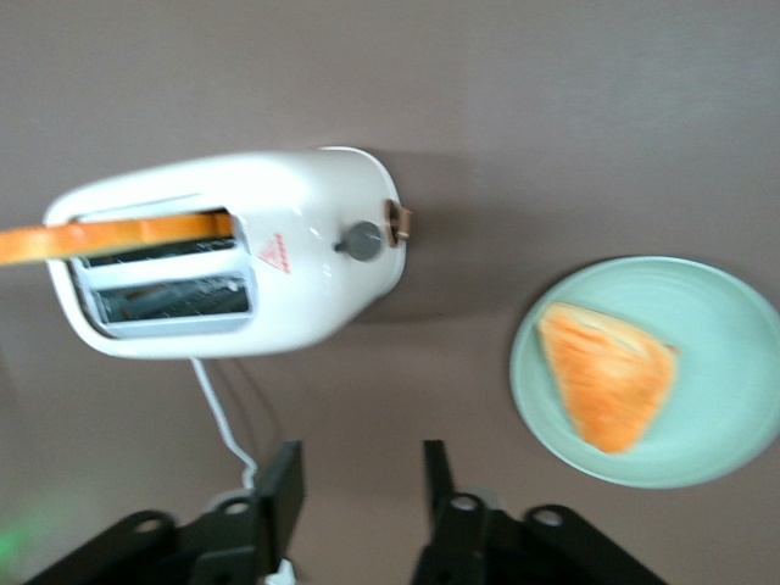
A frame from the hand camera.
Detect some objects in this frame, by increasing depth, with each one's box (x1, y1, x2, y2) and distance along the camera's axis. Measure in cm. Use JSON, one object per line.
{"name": "toasted bread slice", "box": [0, 212, 232, 266], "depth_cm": 24.5}
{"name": "white toaster", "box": [44, 147, 410, 358], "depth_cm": 27.6}
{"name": "toasted bread slice", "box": [539, 302, 676, 453], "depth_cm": 35.8}
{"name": "light green plate", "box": [511, 257, 780, 488], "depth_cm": 37.9}

